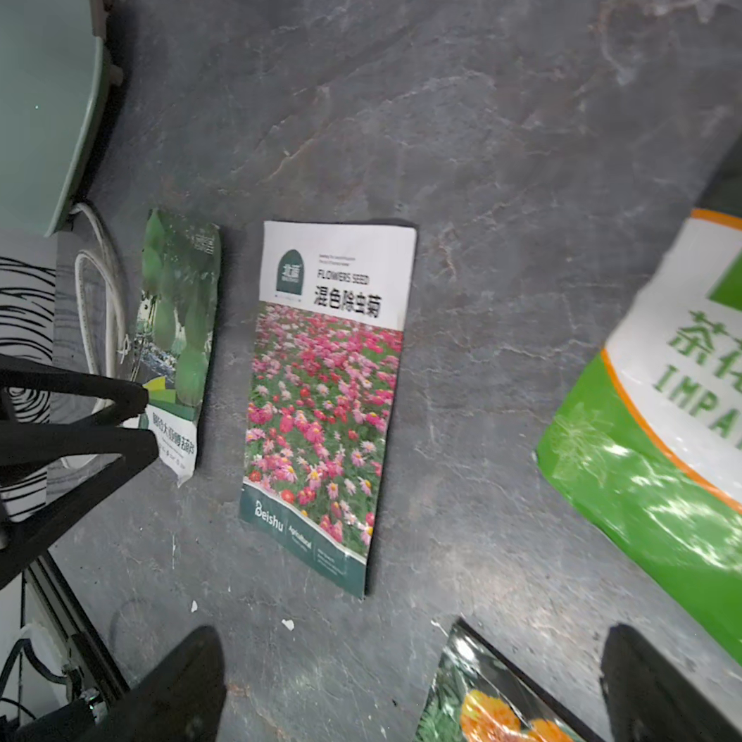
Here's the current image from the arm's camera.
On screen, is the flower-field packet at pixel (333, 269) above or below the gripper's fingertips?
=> above
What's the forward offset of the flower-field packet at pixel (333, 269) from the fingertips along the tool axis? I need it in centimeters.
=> about 17.9 centimetres
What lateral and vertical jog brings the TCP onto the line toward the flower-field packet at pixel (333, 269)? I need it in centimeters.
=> left 4.5 centimetres / up 2.6 centimetres
